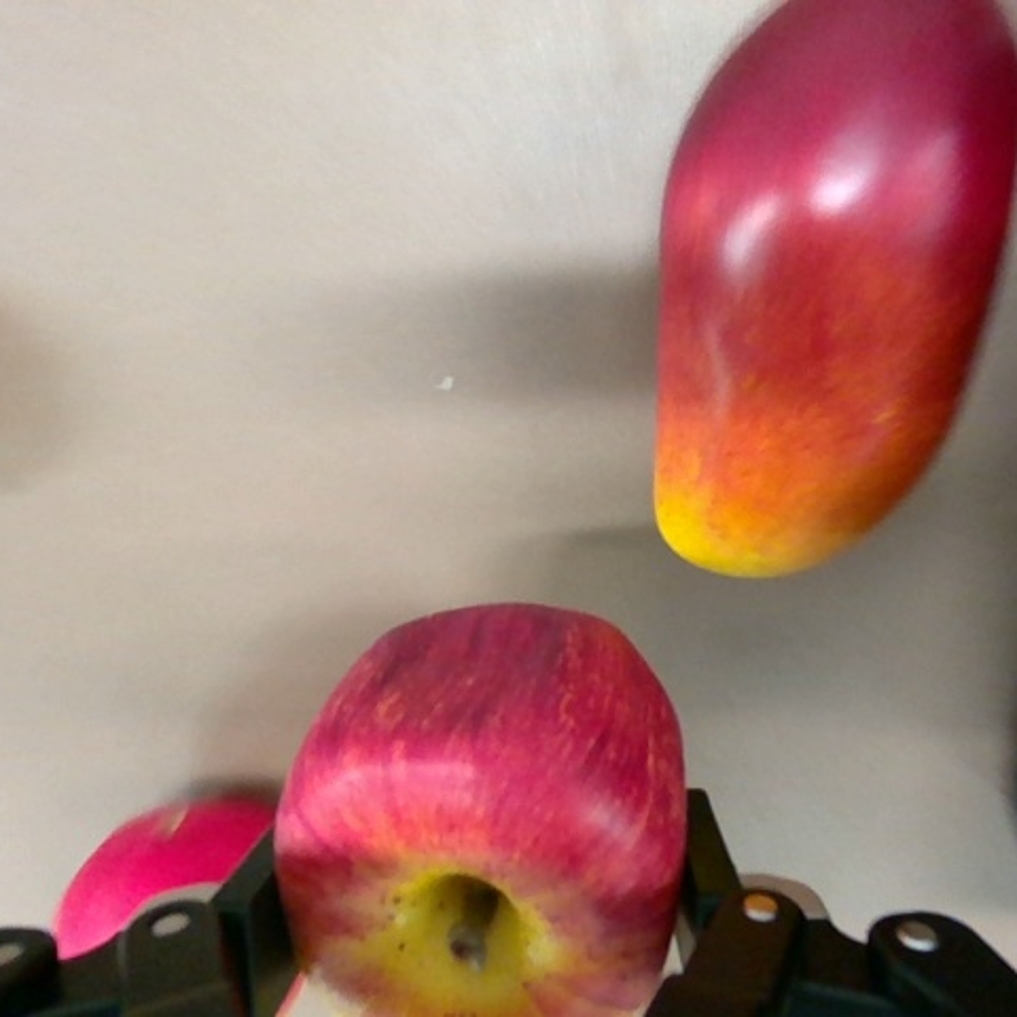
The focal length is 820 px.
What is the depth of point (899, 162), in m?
0.129
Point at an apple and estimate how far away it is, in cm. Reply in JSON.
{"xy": [482, 816], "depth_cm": 10.9}
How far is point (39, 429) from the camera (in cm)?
23.7
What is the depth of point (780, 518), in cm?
16.3
